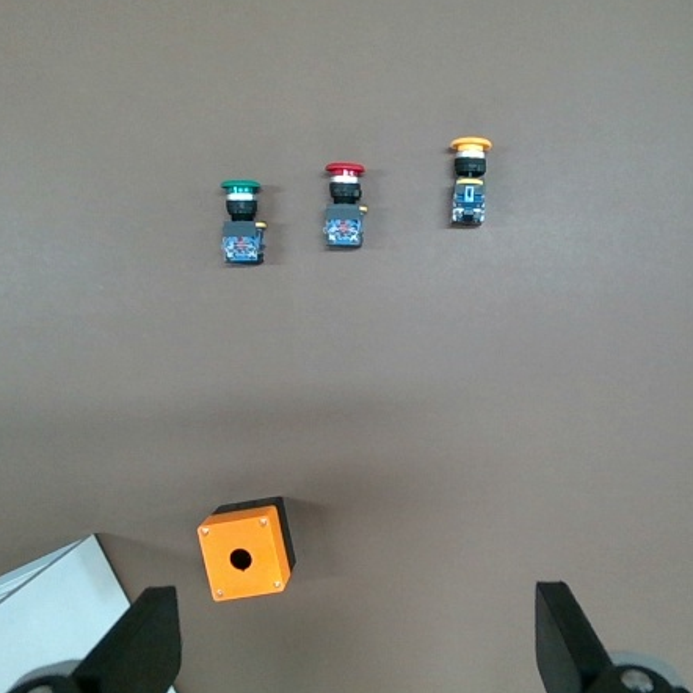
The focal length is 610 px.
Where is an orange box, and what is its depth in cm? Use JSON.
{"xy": [245, 540], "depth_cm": 58.3}
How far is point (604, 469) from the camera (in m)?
0.626
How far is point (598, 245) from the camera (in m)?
0.599
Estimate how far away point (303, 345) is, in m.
0.622
